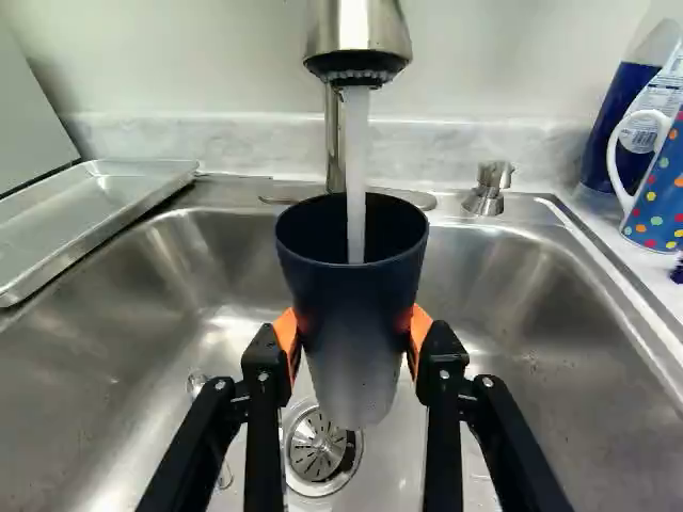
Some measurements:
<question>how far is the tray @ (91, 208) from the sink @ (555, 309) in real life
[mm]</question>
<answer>Around 628 mm</answer>
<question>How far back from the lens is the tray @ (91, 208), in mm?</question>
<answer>Around 359 mm</answer>
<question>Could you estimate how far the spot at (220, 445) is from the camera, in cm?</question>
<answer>Around 11.1 cm</answer>
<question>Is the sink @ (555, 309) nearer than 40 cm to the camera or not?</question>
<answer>Yes</answer>
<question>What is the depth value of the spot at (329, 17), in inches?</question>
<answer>Around 4.1 in</answer>
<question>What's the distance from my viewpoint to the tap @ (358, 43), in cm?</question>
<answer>Around 9.8 cm</answer>
